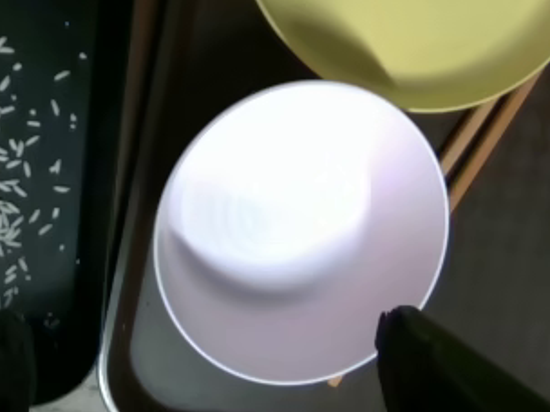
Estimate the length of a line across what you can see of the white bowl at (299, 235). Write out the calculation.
True size ≈ 12.0 cm
Opposite edges: (192, 346), (406, 117)
Apparent size = √((406 - 192)² + (346 - 117)²) = 313 px
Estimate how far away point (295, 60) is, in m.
0.26
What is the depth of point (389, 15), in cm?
26.7
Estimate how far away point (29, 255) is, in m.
0.25
